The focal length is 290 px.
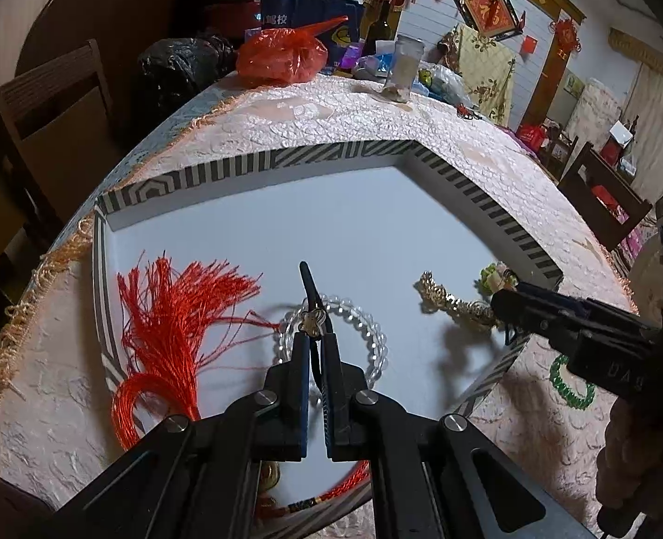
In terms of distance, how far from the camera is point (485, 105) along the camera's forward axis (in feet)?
7.672

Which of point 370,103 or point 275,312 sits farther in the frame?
point 370,103

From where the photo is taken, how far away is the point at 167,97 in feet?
1.753

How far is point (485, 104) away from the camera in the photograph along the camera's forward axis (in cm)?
233.1

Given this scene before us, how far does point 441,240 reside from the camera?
0.806 ft

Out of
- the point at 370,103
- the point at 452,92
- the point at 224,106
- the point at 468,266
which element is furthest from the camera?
the point at 452,92

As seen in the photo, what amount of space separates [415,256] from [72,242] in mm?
283

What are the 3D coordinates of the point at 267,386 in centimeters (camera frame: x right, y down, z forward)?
(-2.1, 3.8, 8.6)

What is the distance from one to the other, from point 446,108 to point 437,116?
0.399 ft

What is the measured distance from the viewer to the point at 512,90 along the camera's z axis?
2.236 m

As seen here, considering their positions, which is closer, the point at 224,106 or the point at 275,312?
the point at 275,312

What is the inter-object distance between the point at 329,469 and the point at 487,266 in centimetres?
21.6

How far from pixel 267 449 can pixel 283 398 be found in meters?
0.018

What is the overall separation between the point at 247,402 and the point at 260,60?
0.621 meters

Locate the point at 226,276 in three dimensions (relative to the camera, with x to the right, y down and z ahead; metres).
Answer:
(-0.066, 0.004, 0.172)

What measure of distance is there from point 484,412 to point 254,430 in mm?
153

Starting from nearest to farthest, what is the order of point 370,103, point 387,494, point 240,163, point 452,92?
point 387,494
point 240,163
point 370,103
point 452,92

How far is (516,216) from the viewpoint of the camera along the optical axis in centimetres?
33.6

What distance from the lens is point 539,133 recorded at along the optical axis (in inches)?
94.74

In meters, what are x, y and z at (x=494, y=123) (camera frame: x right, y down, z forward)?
(1.756, -1.550, 2.397)

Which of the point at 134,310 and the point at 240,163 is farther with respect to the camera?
the point at 240,163

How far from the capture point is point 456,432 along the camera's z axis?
62mm

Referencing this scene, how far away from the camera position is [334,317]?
17.1 centimetres
